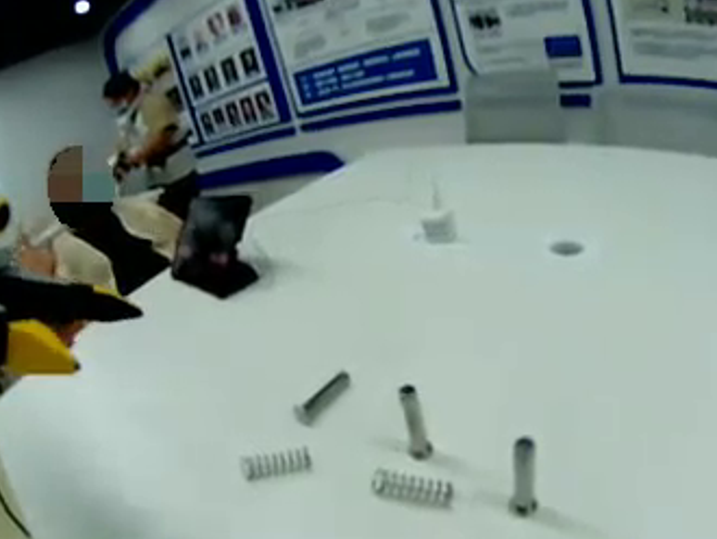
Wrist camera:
How long would a straight line from the spot at pixel (266, 168) to the spot at pixel (196, 48) be in m? Roughly is fine.

roughly 1.2m

Of the spot at pixel (266, 168) and the spot at pixel (198, 224), which sits deeper in the scene?

the spot at pixel (266, 168)

For this image, determine the depth of the spot at pixel (74, 524). Report lengths in m. Roughly is fine.

roughly 0.3m

Compute the depth of the spot at pixel (694, 85) in camera coordinates. Report lengths in m. Roughly is fine.

roughly 1.5m

Next: the spot at pixel (307, 409) or the spot at pixel (196, 48), which is closer to the camera?

the spot at pixel (307, 409)

does the spot at pixel (613, 31) sit further than 4m away from the lens
Answer yes or no.

no

